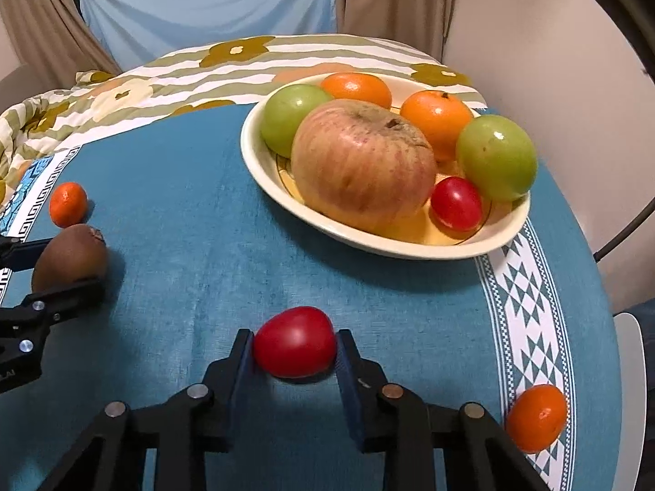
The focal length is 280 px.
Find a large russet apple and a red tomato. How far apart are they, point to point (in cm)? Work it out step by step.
Large russet apple: pixel (363, 167), depth ≈ 10.0 cm
Red tomato: pixel (297, 343), depth ≈ 10.7 cm
Offset across the image ≈ 7.3 cm
Depth offset = 10.7 - 10.0 = 0.7 cm
Straight-line distance = √(offset across the image² + depth offset²) = √(7.3² + 0.7²) = 7.3 cm
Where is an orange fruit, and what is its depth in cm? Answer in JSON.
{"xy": [342, 85], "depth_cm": 16.7}
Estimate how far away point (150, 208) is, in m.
0.183
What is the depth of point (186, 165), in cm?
20.2
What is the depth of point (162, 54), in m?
1.033
